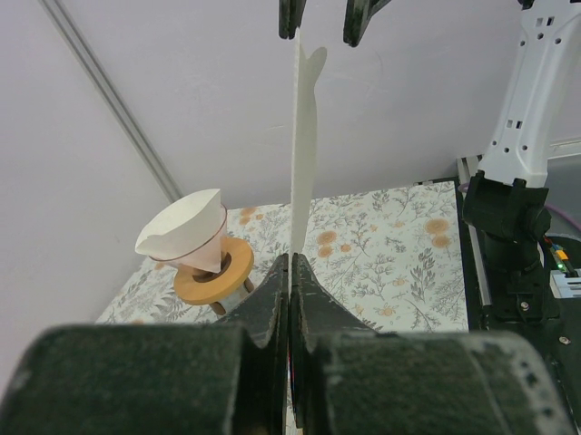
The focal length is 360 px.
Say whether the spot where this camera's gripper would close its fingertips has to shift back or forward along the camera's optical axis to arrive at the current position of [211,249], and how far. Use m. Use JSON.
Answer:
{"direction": "forward", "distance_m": 0.291}

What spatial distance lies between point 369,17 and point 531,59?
348 millimetres

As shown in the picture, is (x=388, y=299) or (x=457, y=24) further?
(x=457, y=24)

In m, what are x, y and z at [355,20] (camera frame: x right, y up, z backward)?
(0.019, 0.064, -0.113)

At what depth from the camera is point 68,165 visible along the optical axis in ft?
2.411

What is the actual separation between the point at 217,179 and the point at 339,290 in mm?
506

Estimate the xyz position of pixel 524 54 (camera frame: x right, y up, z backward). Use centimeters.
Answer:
(24.4, 17.5, -37.6)

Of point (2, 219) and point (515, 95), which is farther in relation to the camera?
point (2, 219)

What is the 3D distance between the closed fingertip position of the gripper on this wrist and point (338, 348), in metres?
0.116

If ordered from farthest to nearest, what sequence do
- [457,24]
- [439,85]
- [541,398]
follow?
[439,85] > [457,24] > [541,398]

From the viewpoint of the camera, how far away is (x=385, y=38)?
64.0 centimetres

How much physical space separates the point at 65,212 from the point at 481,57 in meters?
0.851

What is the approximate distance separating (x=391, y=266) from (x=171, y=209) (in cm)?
35.2

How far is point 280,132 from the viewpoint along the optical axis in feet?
2.654

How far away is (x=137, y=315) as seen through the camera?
70.5cm

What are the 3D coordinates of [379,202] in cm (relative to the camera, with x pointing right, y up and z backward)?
(17.1, 3.3, -72.7)

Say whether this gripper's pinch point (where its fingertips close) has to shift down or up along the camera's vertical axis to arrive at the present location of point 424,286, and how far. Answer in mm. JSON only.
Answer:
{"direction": "down", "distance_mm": 82}

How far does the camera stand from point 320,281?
610mm

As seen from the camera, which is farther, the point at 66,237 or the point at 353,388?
the point at 66,237

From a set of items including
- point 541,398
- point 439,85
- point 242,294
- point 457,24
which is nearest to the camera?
point 541,398

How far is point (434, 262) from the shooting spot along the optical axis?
1.824ft

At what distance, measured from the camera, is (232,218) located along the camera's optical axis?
88.0 cm

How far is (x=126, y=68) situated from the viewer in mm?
796

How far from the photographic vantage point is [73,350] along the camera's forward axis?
32 millimetres

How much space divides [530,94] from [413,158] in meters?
0.396

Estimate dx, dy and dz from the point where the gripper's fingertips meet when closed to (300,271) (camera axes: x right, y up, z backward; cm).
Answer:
(0.4, 0.1, 2.6)

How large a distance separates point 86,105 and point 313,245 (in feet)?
1.945
